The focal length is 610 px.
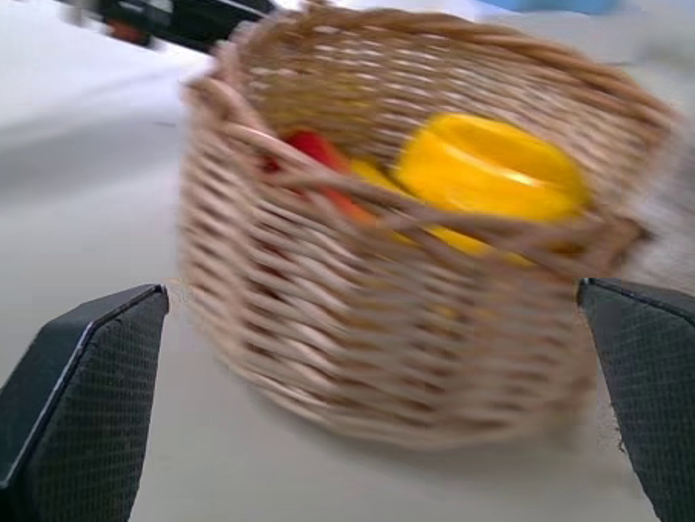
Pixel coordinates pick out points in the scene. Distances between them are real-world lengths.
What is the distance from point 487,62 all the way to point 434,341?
188 mm

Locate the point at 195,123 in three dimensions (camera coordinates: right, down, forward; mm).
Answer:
(-50, -45, 199)

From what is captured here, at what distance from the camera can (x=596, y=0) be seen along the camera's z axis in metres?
0.521

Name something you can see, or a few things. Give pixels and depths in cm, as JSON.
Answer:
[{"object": "basket wall", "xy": [419, 324], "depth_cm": 17.2}]

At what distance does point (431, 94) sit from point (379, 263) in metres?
0.181

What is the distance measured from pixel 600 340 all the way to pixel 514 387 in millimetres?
86

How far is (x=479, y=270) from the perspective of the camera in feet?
0.522

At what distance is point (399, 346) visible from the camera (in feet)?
0.584

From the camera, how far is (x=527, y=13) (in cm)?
51.4

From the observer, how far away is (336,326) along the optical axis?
7.11 inches

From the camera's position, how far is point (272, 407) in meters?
0.216

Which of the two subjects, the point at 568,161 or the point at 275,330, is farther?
the point at 568,161

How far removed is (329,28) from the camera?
274mm

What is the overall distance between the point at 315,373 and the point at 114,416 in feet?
0.411

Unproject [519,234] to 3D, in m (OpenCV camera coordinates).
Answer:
(0.043, -0.007, 0.154)

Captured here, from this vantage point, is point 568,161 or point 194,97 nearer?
point 194,97

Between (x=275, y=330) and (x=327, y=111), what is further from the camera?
(x=327, y=111)

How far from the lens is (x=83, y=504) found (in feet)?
0.215
